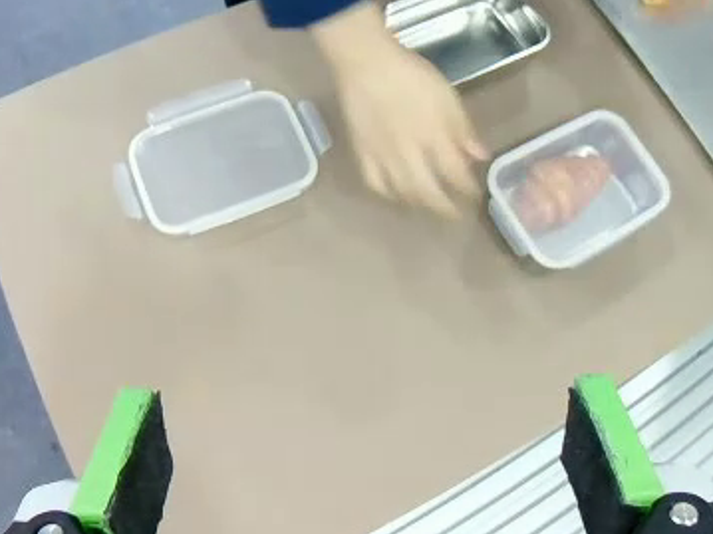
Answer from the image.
Report the depth value at the spot at column 199, row 499.
64.4 cm, roughly.
Report the depth value at the spot at column 253, row 491.
It's roughly 65.2 cm from the lens.
Checking: how far is the spot at column 618, row 205 from my camera right now?
It's 78.1 cm away.
